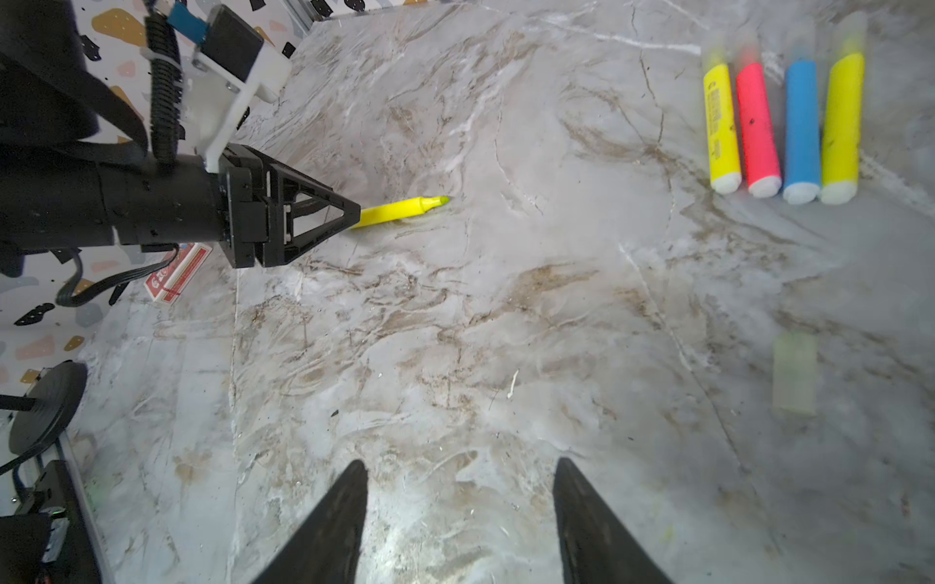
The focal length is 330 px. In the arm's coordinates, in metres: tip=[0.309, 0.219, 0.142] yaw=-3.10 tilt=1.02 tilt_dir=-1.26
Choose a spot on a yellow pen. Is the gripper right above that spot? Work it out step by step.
Yellow pen: pixel (410, 208)
Spot straight below the gripper: (539, 475)
Error right in the picture ≈ -0.092 m
Error up in the picture ≈ 0.210 m
Picture right, in the arm's axes = (cos(yaw), sin(yaw)) = (cos(-3.10), sin(-3.10)) = (-0.999, -0.042)
Picture up, in the arm's axes = (-sin(yaw), cos(yaw)) = (0.042, -0.999)
Move = error right × picture right + error up × picture up = -0.092 × (-0.999, -0.042) + 0.210 × (0.042, -0.999) = (0.101, -0.206) m
Goal = tip + move = (0.309, 0.219) + (0.101, -0.206) = (0.410, 0.013) m
Length of the move = √(0.101² + (-0.206)²) = 0.229 m
Lined up (within 0.02 m)? 0.229 ≥ 0.02, so no
